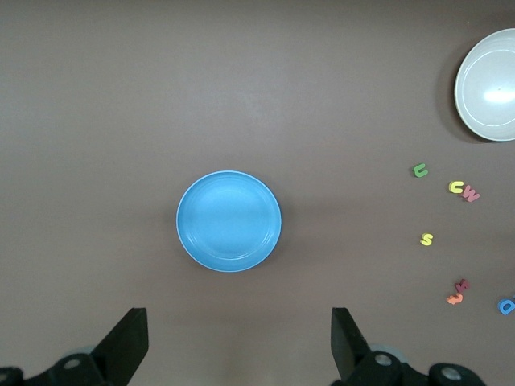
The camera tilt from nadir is 9°.
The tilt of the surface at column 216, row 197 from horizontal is 1°.
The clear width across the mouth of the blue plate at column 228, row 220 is 0.186 metres.
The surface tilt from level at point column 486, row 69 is 2°.
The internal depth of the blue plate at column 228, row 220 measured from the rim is 0.018 metres.
